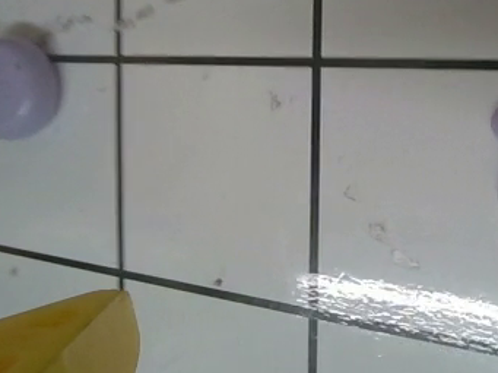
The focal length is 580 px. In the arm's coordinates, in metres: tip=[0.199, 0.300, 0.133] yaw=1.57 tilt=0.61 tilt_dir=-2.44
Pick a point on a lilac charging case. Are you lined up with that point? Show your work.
Lilac charging case: pixel (12, 87)
Spot straight below the gripper: (484, 196)
Gap right in the picture ~ -0.210 m
Gap up in the picture ~ 0.045 m
Picture right, in the arm's axes = (cos(yaw), sin(yaw)) = (cos(1.57), sin(1.57)) = (0.001, 1.000)
Picture up, in the arm's axes = (-sin(yaw), cos(yaw)) = (-1.000, 0.001)
Move = gap right * picture right + gap up * picture up = -0.210 * (0.001, 1.000) + 0.045 * (-1.000, 0.001) = (-0.045, -0.210) m
Goal = tip + move = (0.199, 0.300) + (-0.045, -0.210) = (0.154, 0.090) m
Length of the move = sqrt((-0.045)**2 + (-0.210)**2) = 0.215 m
Lined up (within 0.02 m)? 0.215 >= 0.02, so no
